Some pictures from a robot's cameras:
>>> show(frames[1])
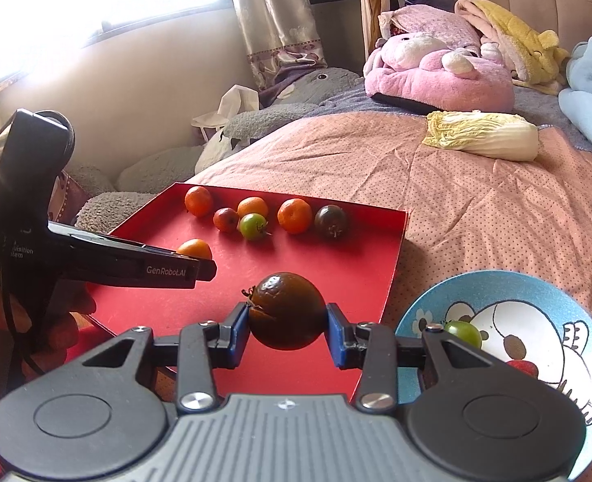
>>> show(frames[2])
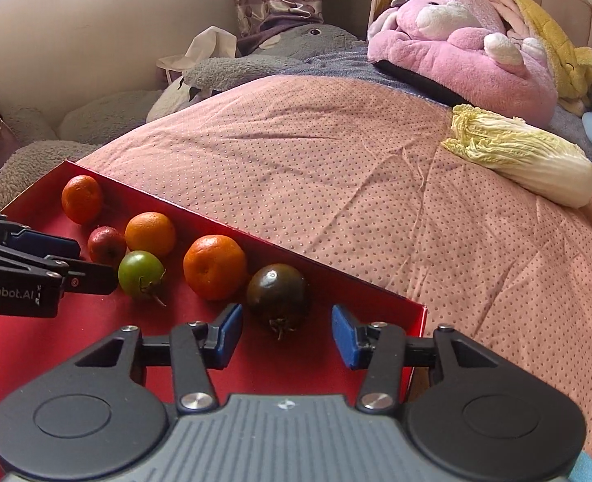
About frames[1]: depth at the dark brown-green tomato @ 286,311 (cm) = 12.4
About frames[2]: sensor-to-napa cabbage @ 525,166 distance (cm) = 26.6
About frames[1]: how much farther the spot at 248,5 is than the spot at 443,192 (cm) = 87.7
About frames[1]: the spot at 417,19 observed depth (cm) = 95.0
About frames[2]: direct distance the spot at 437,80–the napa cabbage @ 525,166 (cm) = 20.3
